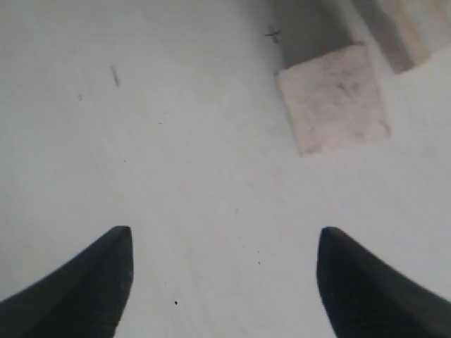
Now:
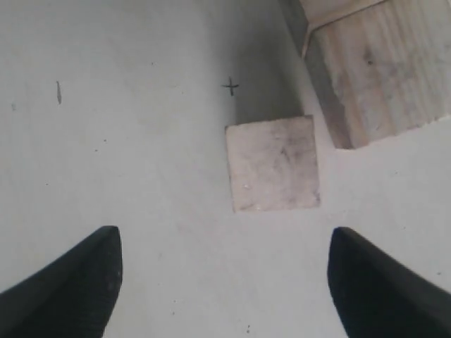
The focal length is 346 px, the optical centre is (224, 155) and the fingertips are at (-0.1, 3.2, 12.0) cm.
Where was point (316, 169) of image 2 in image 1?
[378, 97]
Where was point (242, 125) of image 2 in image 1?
[292, 68]
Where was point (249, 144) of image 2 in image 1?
[304, 85]
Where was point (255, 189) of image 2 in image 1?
[319, 130]
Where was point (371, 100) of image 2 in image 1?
[423, 7]
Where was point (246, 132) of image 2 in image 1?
[298, 74]
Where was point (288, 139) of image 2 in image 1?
[343, 72]
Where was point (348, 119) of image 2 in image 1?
[402, 35]
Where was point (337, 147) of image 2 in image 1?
[396, 70]
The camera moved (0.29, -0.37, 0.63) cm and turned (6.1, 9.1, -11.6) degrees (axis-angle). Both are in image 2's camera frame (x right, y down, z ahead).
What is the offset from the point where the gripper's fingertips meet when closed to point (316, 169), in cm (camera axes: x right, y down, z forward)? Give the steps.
Match in image 1: (378, 97)
Lens distortion: small
Corrected for the turn = (378, 97) rotated by (-6.1, -9.1, 11.6) degrees = (320, 161)
Disparity in y = 161 - 169 = -8 px, too small to triangulate
Estimated depth ≈ 14.9 cm
Right of the camera = (x - centre x) * depth / focal length = (316 - 224) * 14.9 / 346 = 4.0 cm
Down from the camera = (y - centre y) * depth / focal length = (169 - 155) * 14.9 / 346 = 0.6 cm
From the fingertips = (right, down, depth) - fingertips = (4.0, 0.6, 14.9) - (-0.1, 3.2, 12.0) = (4.1, -2.6, 2.9) cm
Between the fingers? no
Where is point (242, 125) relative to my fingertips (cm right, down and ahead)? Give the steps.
Match in image 1: (292, 68)
Lens distortion: small
Corrected for the turn = (292, 68) rotated by (-6.1, -9.1, 11.6) degrees = (248, 117)
Disparity in y = 117 - 125 = -8 px, too small to triangulate
Estimated depth ≈ 15.4 cm
Right of the camera = (x - centre x) * depth / focal length = (242 - 224) * 15.4 / 346 = 0.8 cm
Down from the camera = (y - centre y) * depth / focal length = (125 - 155) * 15.4 / 346 = -1.3 cm
From the fingertips = (right, down, depth) - fingertips = (0.8, -1.3, 15.4) - (-0.1, 3.2, 12.0) = (0.9, -4.5, 3.4) cm
Between the fingers? no
